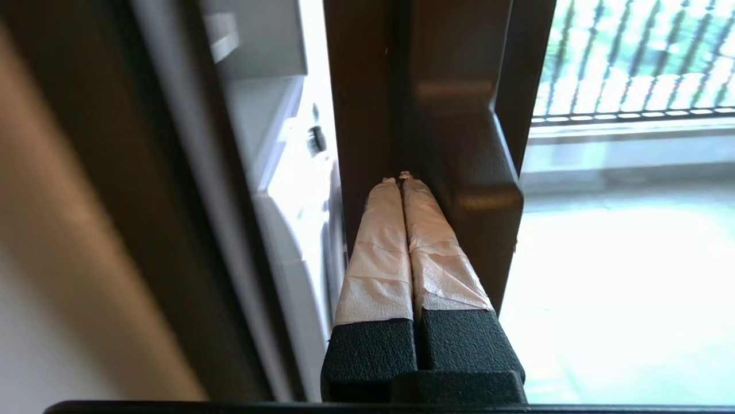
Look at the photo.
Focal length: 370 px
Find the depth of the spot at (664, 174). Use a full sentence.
The distance between the lens and the spot at (664, 174) is 2.14 meters.
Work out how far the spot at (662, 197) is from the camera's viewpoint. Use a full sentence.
From where the picture was taken, the spot at (662, 197) is about 1.98 meters away.
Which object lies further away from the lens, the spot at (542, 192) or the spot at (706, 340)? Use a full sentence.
Between the spot at (542, 192) and the spot at (706, 340), the more distant from the lens is the spot at (542, 192).
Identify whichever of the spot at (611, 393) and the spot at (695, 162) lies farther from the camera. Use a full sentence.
Of the spot at (611, 393) and the spot at (695, 162), the more remote from the camera is the spot at (695, 162).
